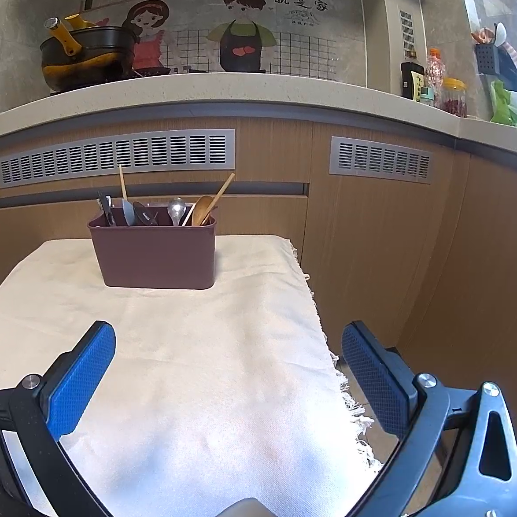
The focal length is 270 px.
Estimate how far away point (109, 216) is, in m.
0.40
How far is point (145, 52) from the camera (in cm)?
83.5
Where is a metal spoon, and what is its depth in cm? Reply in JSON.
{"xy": [177, 205], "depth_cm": 41.6}
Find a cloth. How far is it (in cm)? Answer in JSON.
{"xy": [219, 402], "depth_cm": 22.6}
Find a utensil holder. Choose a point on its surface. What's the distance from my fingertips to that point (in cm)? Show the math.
Where the fingertips would meet: at (230, 318), depth: about 12.9 cm
Utensil holder: at (164, 255), depth: about 36.9 cm
Forward = object depth - fingertip depth = 36.9 - 12.9 = 24.0 cm
Right of the fingertips: about -8.9 cm
Down from the fingertips: about -2.0 cm
Distance = sqrt(forward^2 + right^2 + down^2) = sqrt(24.0^2 + (-8.9)^2 + (-2.0)^2) = 25.7 cm
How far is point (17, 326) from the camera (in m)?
0.29
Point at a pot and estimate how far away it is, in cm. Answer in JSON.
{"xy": [98, 54], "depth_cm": 53.4}
